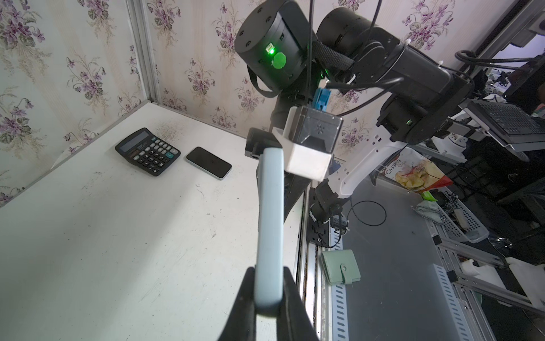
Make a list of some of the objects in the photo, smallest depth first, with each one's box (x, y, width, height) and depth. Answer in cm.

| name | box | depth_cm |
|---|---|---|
| green wallet | [321, 249, 39, 36] | 53.2 |
| black calculator | [115, 128, 65, 48] | 60.5 |
| smartphone | [185, 147, 47, 33] | 66.2 |
| white plastic basket | [438, 187, 51, 56] | 113.9 |

